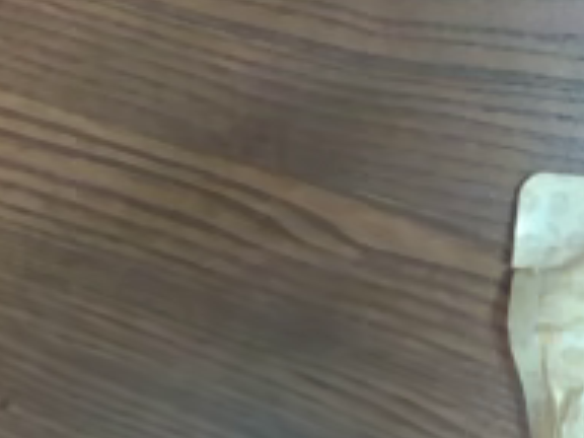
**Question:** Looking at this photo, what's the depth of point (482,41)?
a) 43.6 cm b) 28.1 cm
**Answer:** b) 28.1 cm

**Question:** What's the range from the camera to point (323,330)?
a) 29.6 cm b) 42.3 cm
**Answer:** a) 29.6 cm

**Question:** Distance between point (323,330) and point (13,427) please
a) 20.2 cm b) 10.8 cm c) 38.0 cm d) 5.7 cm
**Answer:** b) 10.8 cm

